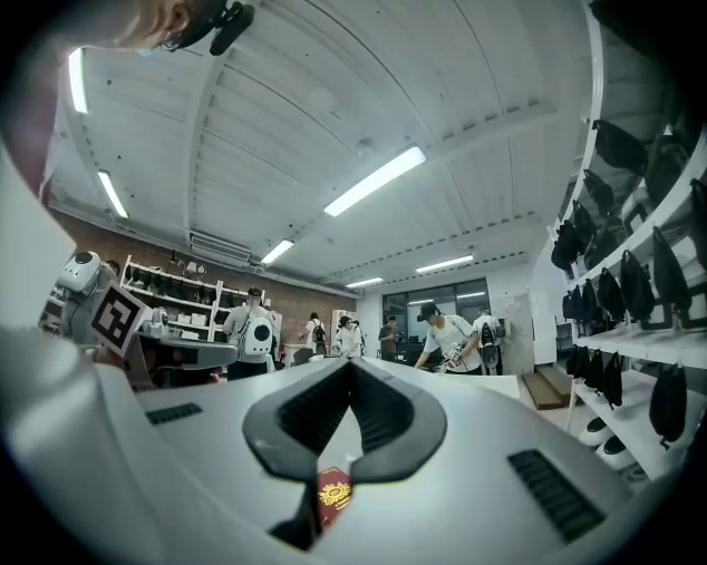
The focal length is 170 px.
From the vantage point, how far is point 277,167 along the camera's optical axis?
1610mm

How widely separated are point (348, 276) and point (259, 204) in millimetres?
3002

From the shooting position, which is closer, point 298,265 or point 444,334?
point 444,334

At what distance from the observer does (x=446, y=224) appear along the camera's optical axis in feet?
8.28

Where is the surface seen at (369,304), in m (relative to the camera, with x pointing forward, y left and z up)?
(5.561, -0.538, -0.744)

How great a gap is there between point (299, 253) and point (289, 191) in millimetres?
1897

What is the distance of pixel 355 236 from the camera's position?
3.04 m

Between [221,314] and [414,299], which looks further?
[414,299]

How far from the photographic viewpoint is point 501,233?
2316 mm

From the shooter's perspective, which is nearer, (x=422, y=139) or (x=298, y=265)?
(x=422, y=139)

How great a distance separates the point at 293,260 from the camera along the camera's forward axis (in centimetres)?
409.4

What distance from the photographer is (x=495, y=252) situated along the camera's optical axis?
3.29 m

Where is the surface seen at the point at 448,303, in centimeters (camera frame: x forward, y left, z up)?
(452.0, -277.6, -63.0)

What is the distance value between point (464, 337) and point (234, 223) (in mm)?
3838

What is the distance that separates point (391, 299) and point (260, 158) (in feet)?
16.43

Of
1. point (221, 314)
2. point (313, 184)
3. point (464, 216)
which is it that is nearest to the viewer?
point (313, 184)

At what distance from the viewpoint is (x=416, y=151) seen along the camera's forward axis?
1073 millimetres

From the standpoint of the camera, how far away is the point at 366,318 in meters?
5.52

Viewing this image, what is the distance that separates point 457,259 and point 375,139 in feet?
8.70

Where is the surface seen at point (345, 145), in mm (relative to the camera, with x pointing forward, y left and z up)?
(1382, 81, 1360)

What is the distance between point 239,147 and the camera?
50.53 inches

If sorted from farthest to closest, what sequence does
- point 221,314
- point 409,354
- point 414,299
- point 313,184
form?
point 414,299, point 409,354, point 221,314, point 313,184

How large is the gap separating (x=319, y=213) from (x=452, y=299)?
4241mm
